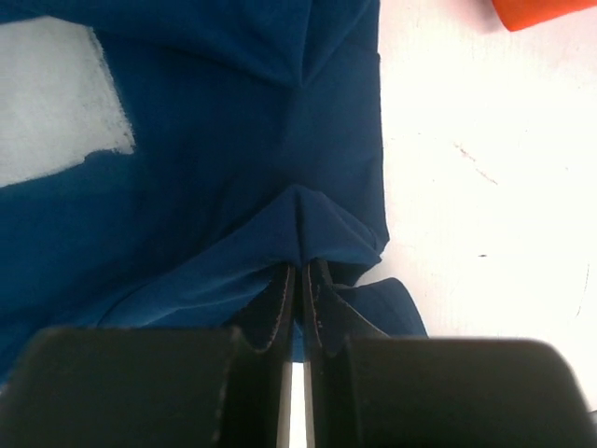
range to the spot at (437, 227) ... 22.9cm
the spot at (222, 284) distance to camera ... 17.8cm
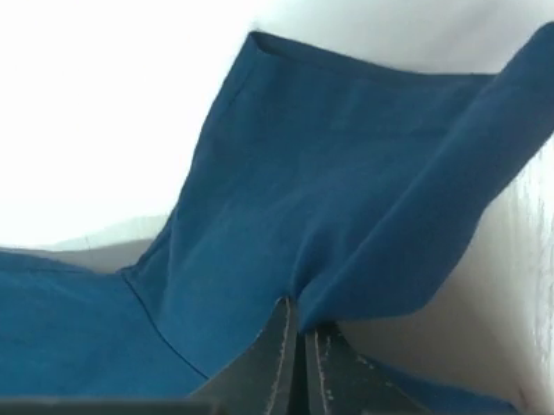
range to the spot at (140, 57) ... 26.0cm
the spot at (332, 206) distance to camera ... 20.0cm
